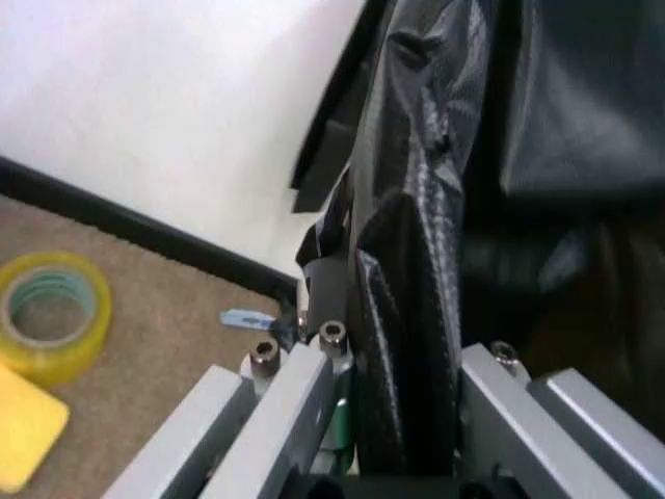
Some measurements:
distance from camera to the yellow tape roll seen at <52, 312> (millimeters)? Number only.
424
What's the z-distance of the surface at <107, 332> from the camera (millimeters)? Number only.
451
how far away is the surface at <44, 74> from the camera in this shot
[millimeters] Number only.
376
